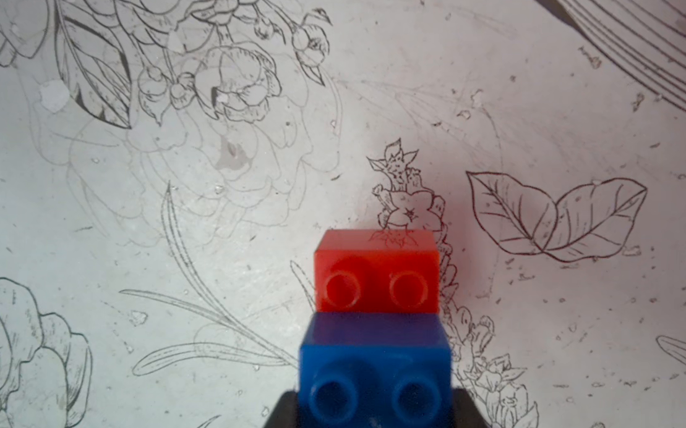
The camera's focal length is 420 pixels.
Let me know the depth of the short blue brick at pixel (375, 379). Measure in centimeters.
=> 8.5
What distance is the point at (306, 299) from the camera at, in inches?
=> 6.8
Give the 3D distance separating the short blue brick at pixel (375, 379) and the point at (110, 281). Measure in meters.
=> 0.138
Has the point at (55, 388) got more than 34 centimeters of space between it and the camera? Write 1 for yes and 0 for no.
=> 0
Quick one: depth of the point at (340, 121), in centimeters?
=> 15.4
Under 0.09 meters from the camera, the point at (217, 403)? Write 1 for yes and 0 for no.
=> 0
